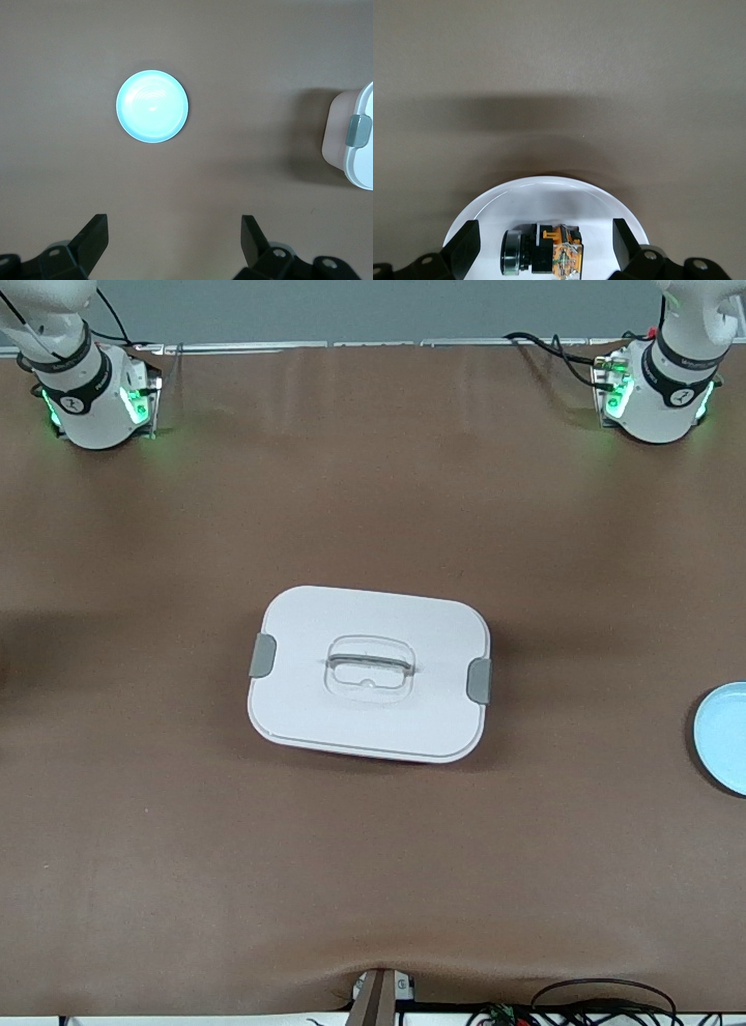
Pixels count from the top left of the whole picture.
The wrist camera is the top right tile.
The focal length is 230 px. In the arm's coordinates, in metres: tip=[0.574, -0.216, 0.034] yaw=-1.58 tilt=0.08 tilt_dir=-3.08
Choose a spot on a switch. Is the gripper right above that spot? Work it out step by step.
Switch: at (538, 251)
Going straight down, the gripper lands at: (547, 201)
Error right in the image ≈ -0.008 m
Error up in the image ≈ -0.034 m
Image right, in the arm's axes = (cos(yaw), sin(yaw)) = (cos(-1.58), sin(-1.58)) = (-0.009, -1.000)
Image up, in the arm's axes = (-sin(yaw), cos(yaw)) = (1.000, -0.009)
Move = error right × image right + error up × image up = -0.008 × (-0.009, -1.000) + (-0.034) × (1.000, -0.009) = (-0.034, 0.008) m
Target = tip + move = (0.574, -0.216) + (-0.034, 0.008) = (0.540, -0.208) m
Distance to move = √((-0.034)² + 0.008²) = 0.035 m
Lined up (within 0.02 m)? 0.035 ≥ 0.02, so no
